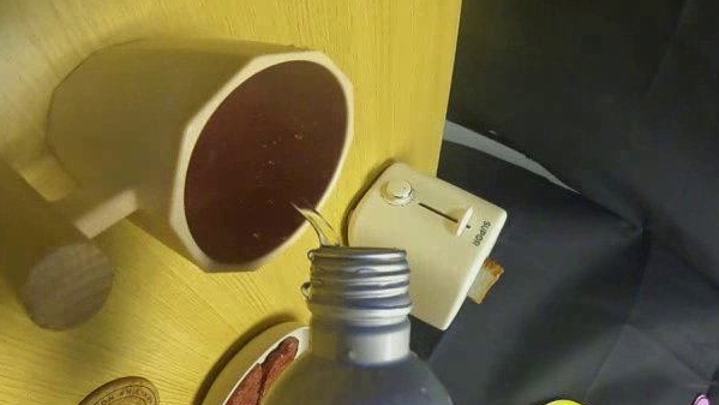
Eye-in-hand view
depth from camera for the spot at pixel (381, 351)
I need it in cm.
9 centimetres
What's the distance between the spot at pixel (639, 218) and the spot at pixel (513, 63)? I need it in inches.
20 inches
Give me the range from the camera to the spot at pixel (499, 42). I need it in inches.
26 inches
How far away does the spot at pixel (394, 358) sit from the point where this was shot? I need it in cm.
9 centimetres
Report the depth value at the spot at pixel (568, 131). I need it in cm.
73 centimetres
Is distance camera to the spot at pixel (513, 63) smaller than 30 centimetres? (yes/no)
No
